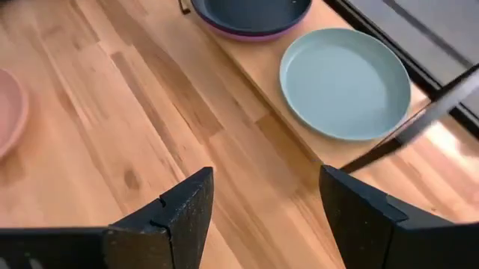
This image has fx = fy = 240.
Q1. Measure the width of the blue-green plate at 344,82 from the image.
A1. 17.8 centimetres.

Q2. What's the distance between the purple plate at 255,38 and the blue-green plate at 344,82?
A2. 14.9 centimetres.

